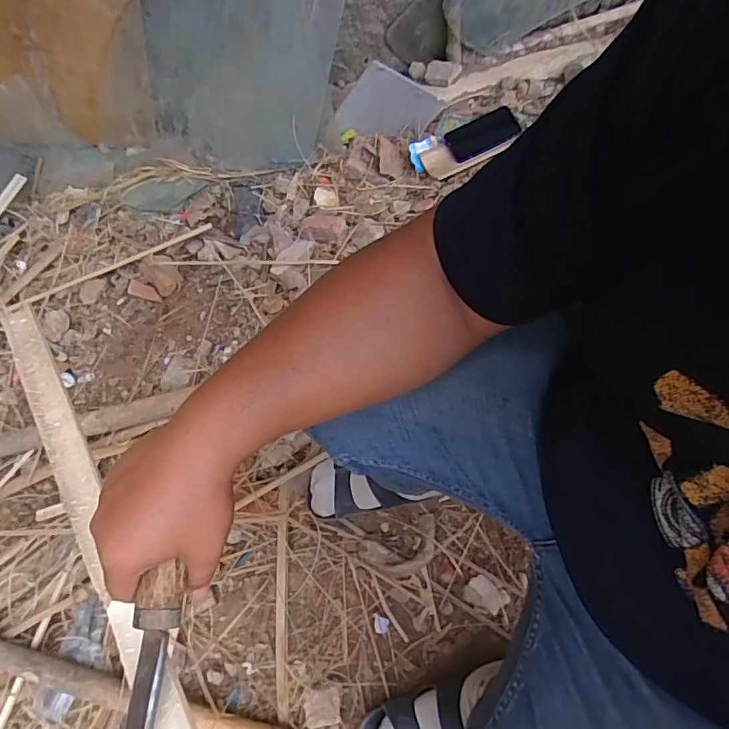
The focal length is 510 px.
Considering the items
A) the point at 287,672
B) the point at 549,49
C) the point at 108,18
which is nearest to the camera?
the point at 287,672

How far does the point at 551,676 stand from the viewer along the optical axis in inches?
15.29

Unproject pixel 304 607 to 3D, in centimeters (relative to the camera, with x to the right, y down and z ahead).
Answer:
(-8.8, 35.9, 75.7)

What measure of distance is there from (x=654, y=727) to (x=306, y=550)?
53.2cm

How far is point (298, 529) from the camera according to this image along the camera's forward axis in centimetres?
80.3

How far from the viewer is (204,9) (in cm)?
88.0

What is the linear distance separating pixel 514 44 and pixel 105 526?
45.75 inches

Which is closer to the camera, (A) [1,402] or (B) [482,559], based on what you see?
(B) [482,559]

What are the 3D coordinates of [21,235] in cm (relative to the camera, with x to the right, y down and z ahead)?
(-70.5, -26.4, 105.0)

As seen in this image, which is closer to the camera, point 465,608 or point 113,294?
point 465,608

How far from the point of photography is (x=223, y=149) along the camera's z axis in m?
1.14

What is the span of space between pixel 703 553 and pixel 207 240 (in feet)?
3.28

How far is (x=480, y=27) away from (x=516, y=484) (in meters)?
0.96

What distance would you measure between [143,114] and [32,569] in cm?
85.1

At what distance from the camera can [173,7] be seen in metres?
0.88

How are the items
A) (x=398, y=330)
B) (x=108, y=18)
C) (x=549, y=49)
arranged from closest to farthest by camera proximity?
(x=398, y=330)
(x=108, y=18)
(x=549, y=49)

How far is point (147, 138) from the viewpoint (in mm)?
1098

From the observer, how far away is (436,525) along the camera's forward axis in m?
0.79

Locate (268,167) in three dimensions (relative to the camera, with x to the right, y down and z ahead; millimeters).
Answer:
(-203, -414, 1079)

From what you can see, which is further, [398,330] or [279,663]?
[279,663]

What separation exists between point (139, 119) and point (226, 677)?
1027 mm

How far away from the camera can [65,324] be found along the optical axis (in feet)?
3.28

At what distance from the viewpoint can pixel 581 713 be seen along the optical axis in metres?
0.36
